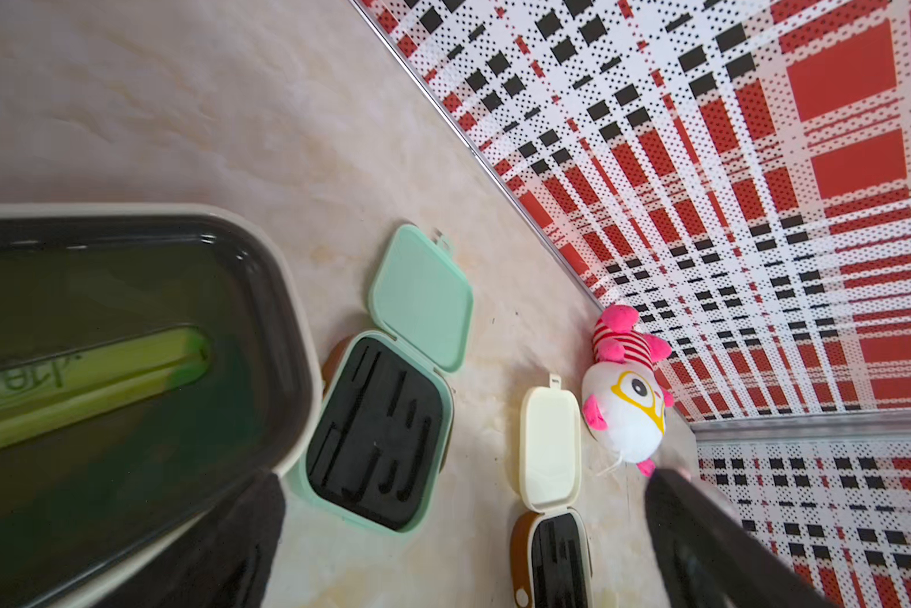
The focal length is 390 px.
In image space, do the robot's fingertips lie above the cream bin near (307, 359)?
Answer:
no
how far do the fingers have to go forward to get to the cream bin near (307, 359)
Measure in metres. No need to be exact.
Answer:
0.08
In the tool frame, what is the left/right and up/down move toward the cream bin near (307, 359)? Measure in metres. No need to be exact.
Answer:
left 0.07 and down 0.03
